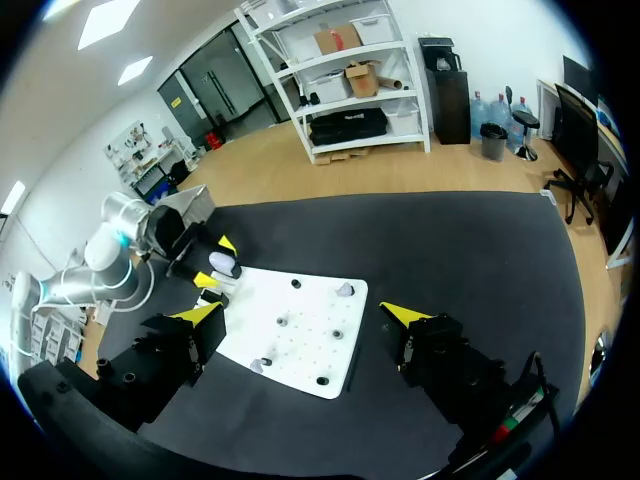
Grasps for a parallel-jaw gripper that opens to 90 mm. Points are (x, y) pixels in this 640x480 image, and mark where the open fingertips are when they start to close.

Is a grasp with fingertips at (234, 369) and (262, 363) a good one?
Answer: No

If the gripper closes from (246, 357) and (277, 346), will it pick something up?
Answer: No

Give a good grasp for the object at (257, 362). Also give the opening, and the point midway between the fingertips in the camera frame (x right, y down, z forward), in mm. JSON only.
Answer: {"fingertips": [[256, 373], [276, 364]], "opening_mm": 34, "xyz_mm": [-54, 178, 231]}

